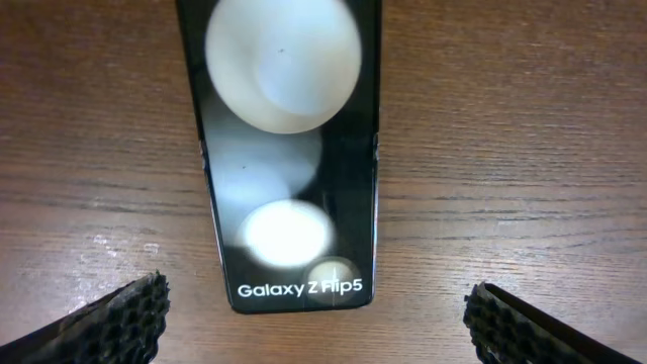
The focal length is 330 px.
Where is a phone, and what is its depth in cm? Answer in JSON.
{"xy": [284, 54], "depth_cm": 11.8}
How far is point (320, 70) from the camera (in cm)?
12.1
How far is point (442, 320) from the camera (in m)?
0.175
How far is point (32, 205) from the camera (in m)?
0.143
